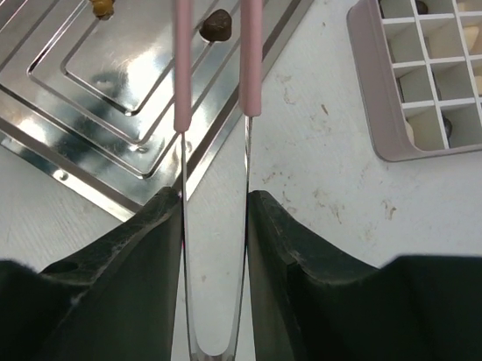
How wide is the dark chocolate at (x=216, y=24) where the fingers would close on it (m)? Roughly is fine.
0.03 m wide.
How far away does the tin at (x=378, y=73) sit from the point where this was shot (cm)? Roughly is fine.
I'd say 38 cm.
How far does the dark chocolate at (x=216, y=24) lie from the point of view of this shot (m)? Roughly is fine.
0.38 m or so.
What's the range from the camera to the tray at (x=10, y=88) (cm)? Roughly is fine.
Approximately 36 cm.
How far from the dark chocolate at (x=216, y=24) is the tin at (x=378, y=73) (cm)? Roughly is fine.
approx 17 cm
